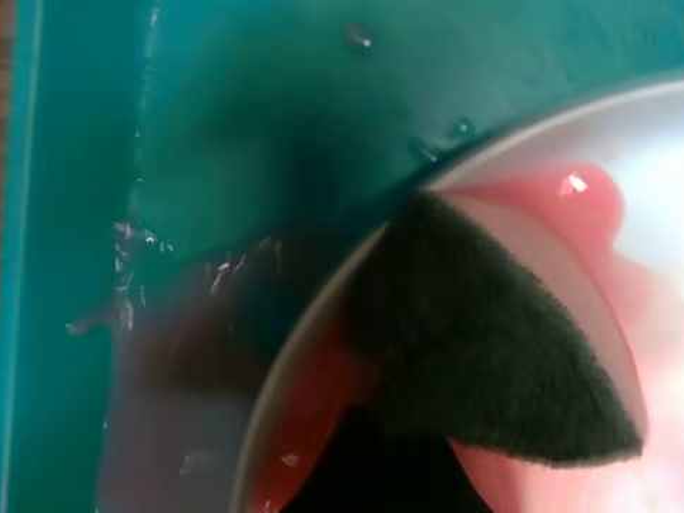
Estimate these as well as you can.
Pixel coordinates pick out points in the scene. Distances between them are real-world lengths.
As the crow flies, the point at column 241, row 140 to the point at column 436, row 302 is 0.051 m.
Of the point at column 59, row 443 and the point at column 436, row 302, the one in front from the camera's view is the point at column 436, row 302.
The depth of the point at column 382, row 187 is 0.095 m.
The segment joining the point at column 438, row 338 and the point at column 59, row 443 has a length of 0.083 m.
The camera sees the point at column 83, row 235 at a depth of 0.095 m.
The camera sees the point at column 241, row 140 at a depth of 0.096 m.
